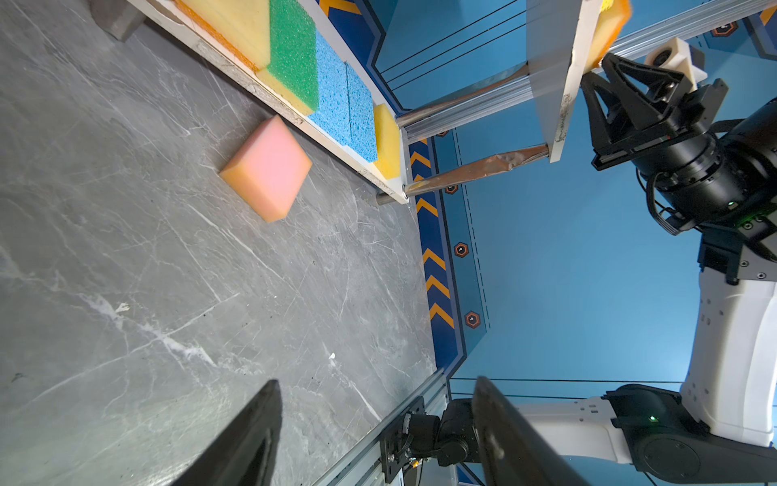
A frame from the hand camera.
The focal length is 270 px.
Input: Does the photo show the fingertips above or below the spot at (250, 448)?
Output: Above.
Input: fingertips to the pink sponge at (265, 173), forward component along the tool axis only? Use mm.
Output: 230 millimetres.
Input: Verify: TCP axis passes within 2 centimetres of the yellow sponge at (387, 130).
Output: No.
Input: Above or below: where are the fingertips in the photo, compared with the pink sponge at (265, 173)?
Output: Below.
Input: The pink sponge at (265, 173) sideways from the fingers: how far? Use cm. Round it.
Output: Left 12 centimetres.
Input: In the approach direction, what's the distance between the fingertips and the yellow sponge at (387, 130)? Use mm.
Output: 441 millimetres.
